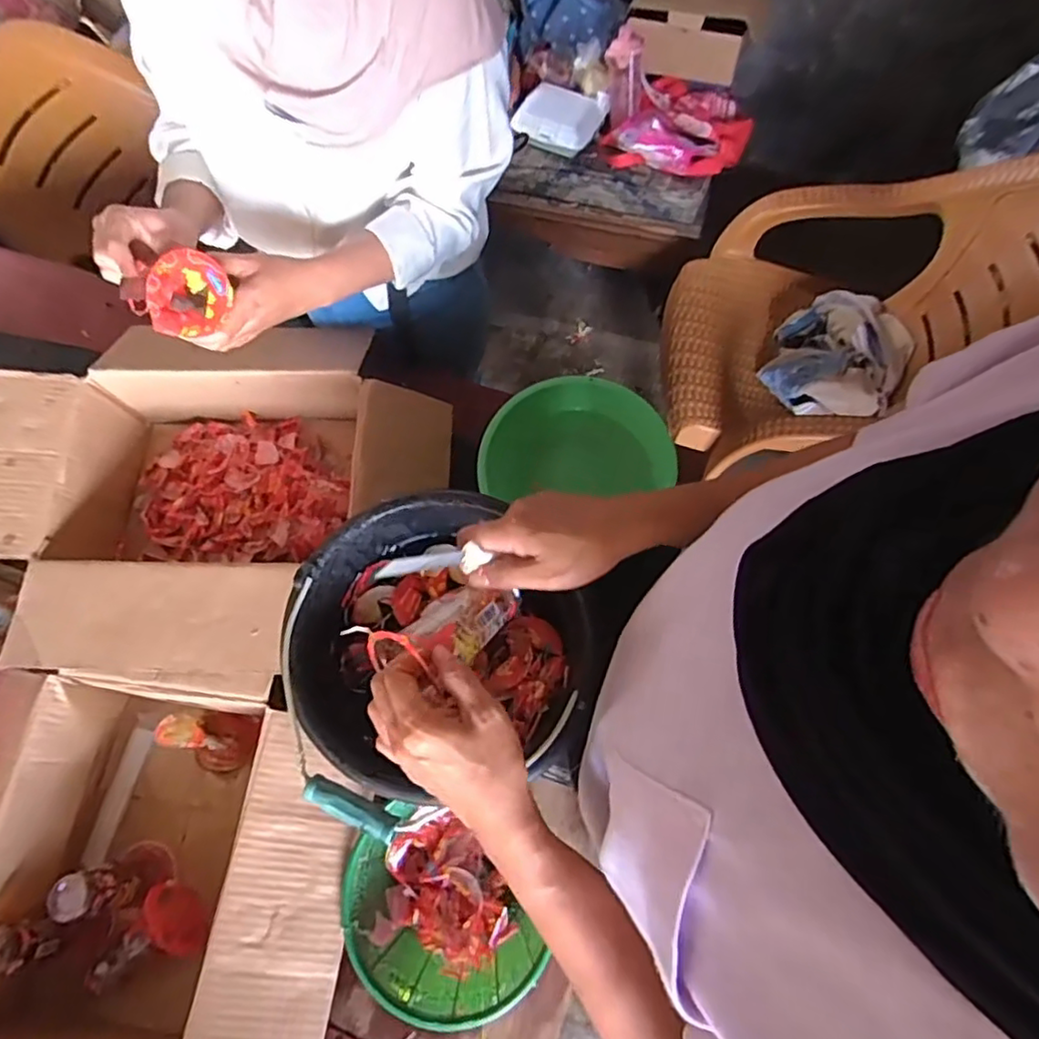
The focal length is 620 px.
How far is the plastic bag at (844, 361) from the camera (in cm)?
129.5
